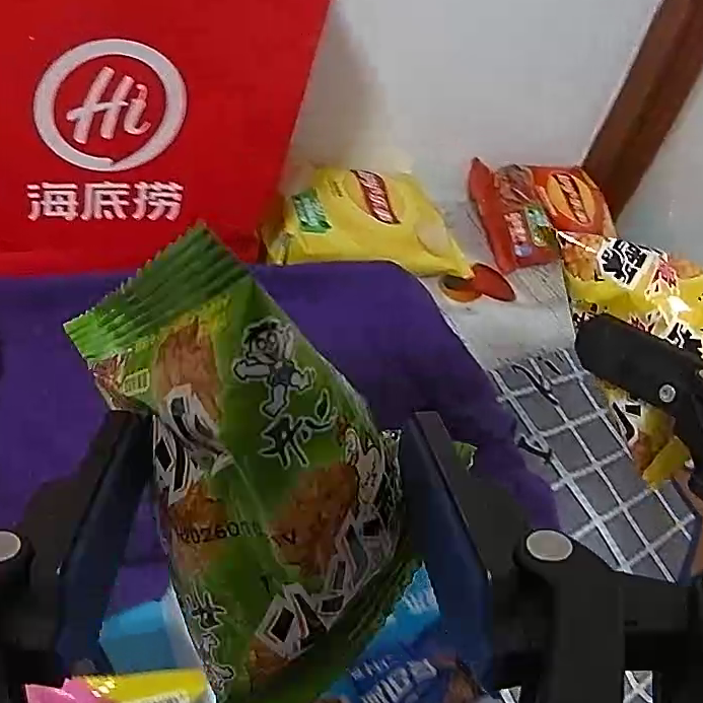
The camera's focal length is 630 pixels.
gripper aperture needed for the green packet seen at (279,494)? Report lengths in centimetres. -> 4.1
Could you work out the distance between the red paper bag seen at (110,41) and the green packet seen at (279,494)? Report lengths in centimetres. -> 27.1
